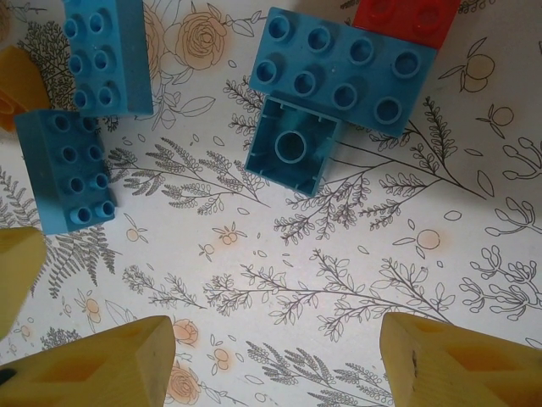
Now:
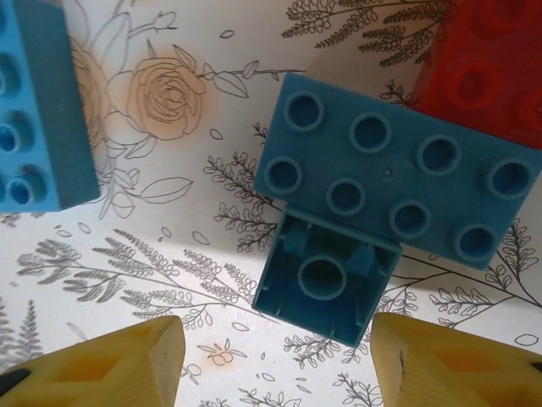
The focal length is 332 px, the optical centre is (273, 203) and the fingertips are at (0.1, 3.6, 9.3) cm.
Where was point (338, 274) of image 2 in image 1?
[301, 143]
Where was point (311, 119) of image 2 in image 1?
[282, 33]
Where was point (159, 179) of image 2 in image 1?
[193, 98]
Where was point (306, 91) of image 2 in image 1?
[279, 15]
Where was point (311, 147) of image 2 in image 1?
[282, 52]
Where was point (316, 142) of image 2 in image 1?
[285, 48]
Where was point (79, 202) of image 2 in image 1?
[139, 112]
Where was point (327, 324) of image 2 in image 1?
[293, 181]
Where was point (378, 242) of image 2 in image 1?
[325, 115]
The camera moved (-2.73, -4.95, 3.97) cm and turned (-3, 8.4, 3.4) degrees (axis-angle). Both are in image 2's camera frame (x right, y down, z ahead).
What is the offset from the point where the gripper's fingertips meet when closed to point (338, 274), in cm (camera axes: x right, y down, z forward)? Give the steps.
Same point in image 1: (301, 143)
Lens distortion: small
Corrected for the turn = (301, 143) rotated by (3, -8.4, -3.4) degrees = (248, 125)
Parallax in y = 125 - 274 = -149 px
Pixels from centre = 125 - 203 = -78 px
Depth = (focal length · move down - pixels from centre · move ahead) / parallax = (332 · (-4.95) - (-78) · 3.97) / (-149) = (-1643.4 - (-309.66)) / (-149) = -1333.74 / (-149) = 9.0 cm
Right of the camera = (x - centre x) · depth / focal length = (338 - 273) · 9.0 / 332 = 1.8 cm
Down from the camera = (y - centre y) · depth / focal length = (274 - 203) · 9.0 / 332 = 1.9 cm
From the fingertips = (right, down, depth) - fingertips = (1.8, 1.9, 9.0) - (0.1, 3.6, 9.3) = (1.7, -1.7, -0.3) cm
Would the fingertips close on that exact spot? maybe
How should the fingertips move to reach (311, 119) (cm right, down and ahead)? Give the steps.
Same point in image 1: (282, 33)
Lens distortion: small
Corrected for the turn = (282, 33) rotated by (3, -8.4, -3.4) degrees = (222, 10)
Parallax in y = 10 - 119 = -109 px
Pixels from centre = 10 - 203 = -193 px
Depth = (focal length · move down - pixels from centre · move ahead) / parallax = (332 · (-4.95) - (-193) · 3.97) / (-109) = (-1643.4 - (-766.21)) / (-109) = -877.19 / (-109) = 8.0 cm
Right of the camera = (x - centre x) · depth / focal length = (311 - 273) · 8.0 / 332 = 0.9 cm
Down from the camera = (y - centre y) · depth / focal length = (119 - 203) · 8.0 / 332 = -2.0 cm
From the fingertips = (right, down, depth) - fingertips = (0.9, -2.0, 8.0) - (0.1, 3.6, 9.3) = (0.8, -5.6, -1.3) cm
Would the fingertips close on that exact spot? no
